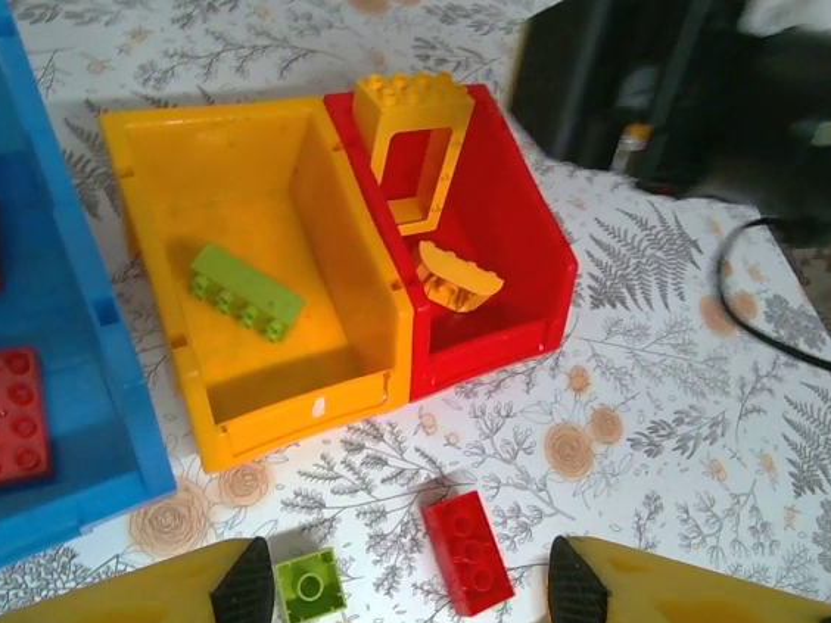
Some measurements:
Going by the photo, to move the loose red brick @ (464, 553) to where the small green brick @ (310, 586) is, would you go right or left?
left
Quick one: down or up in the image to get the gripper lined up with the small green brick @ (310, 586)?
down
